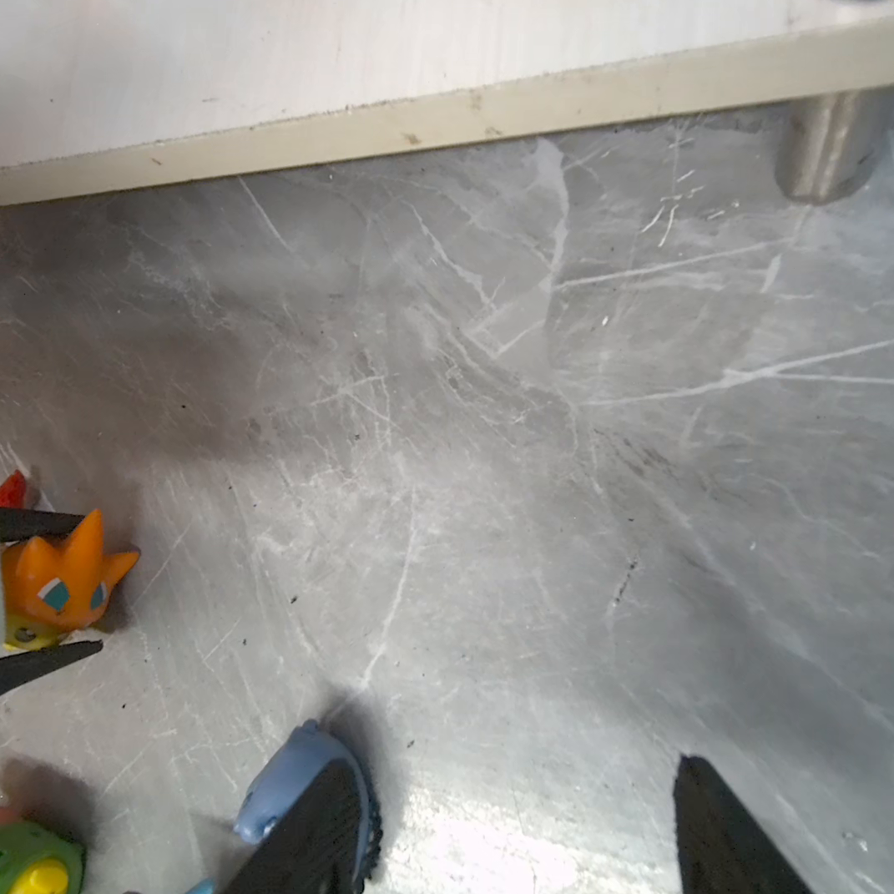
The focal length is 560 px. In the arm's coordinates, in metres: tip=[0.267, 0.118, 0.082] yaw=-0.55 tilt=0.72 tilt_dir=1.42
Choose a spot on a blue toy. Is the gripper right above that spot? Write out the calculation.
Blue toy: at (313, 747)
Where the gripper would land: (599, 705)
Offset right in the picture ≈ -0.083 m
Offset up in the picture ≈ -0.013 m
Picture right, in the arm's axes = (cos(yaw), sin(yaw)) = (cos(-0.55), sin(-0.55)) = (0.853, -0.523)
Picture up, in the arm's axes = (-sin(yaw), cos(yaw)) = (0.523, 0.853)
Move = offset right · picture right + offset up · picture up = -0.083 · (0.853, -0.523) + (-0.013) · (0.523, 0.853) = (-0.078, 0.032) m
Target = tip + move = (0.267, 0.118) + (-0.078, 0.032) = (0.189, 0.150) m
Distance to move = √((-0.078)² + 0.032²) = 0.084 m
Lined up (within 0.02 m)? 0.084 ≥ 0.02, so no
